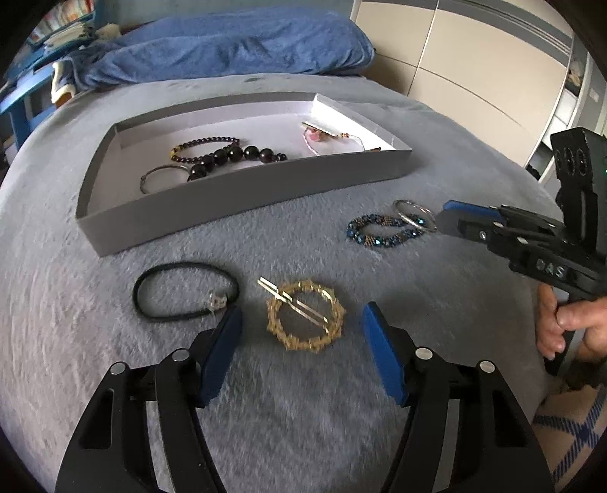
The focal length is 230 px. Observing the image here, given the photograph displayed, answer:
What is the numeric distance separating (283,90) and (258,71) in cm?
43.1

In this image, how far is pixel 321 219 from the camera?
167 mm

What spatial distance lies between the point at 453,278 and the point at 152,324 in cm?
19.8

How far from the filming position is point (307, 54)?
0.699 m

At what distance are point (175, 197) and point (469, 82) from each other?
59.35 inches

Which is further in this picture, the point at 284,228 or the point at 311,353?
the point at 284,228

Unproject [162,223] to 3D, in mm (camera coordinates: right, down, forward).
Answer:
(-87, -17, 125)

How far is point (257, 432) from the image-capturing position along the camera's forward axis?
7.6 cm

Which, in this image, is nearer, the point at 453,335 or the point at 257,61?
the point at 453,335

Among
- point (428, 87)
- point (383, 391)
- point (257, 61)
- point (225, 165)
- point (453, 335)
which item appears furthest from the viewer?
point (428, 87)

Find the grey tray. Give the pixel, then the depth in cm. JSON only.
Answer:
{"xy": [243, 193], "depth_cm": 14.5}

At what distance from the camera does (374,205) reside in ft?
0.622

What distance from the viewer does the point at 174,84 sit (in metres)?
0.455

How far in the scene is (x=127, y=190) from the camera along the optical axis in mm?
154

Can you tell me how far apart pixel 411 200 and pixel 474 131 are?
4.171ft

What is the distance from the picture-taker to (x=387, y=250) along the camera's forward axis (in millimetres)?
157

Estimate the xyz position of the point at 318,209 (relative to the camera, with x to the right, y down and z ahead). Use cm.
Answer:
(1.1, -3.1, 17.3)

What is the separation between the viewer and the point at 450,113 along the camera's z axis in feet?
3.317

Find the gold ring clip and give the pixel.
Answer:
(305, 319)
